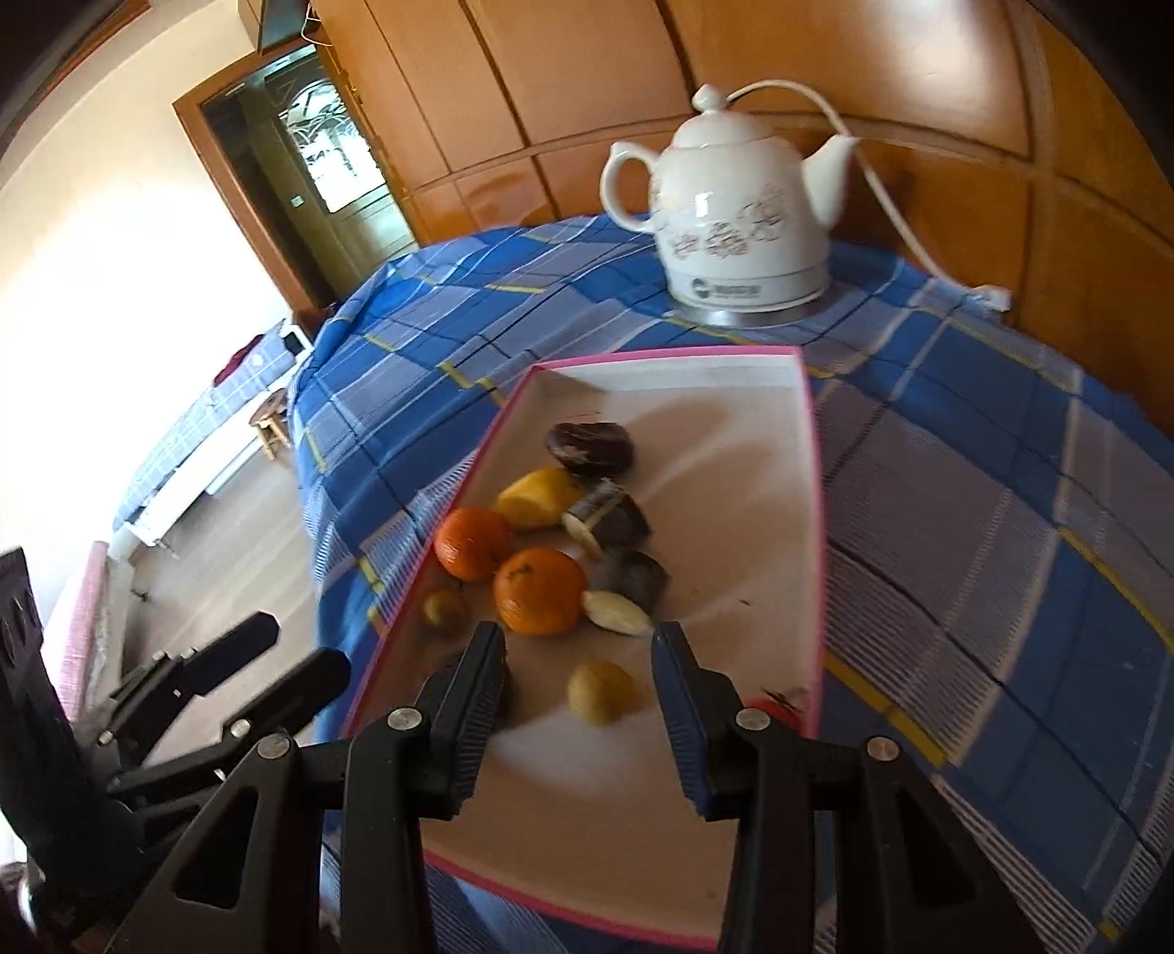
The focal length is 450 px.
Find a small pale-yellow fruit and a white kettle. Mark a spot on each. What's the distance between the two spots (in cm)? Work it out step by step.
Small pale-yellow fruit: pixel (602, 692), depth ≈ 16.0 cm
White kettle: pixel (742, 213), depth ≈ 25.2 cm
Gap in the image plane ≈ 29.7 cm
Depth gap = 25.2 − 16.0 = 9.2 cm
Total distance = √(gap in the image plane² + depth gap²) = √(29.7² + 9.2²) = 31.1 cm
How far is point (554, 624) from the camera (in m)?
0.190
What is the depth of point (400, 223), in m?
3.414
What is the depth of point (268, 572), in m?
1.278
